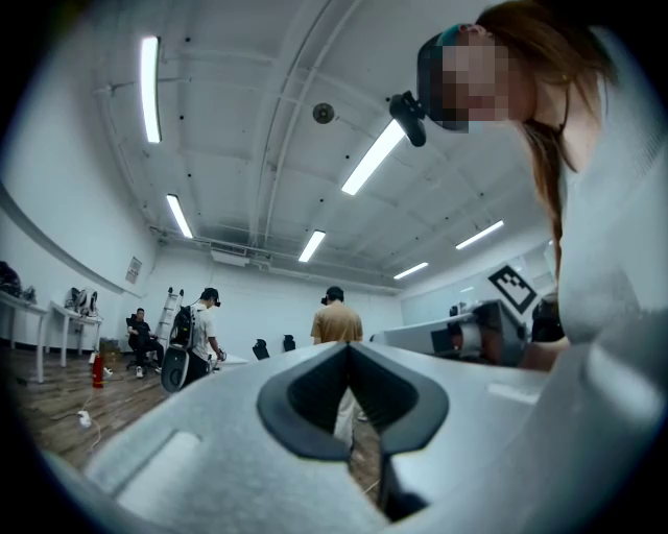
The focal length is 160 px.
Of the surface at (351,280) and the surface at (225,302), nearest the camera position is the surface at (225,302).
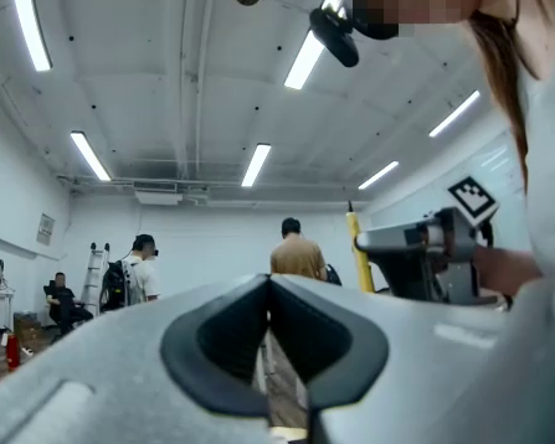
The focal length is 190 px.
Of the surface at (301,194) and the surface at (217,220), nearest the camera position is the surface at (217,220).
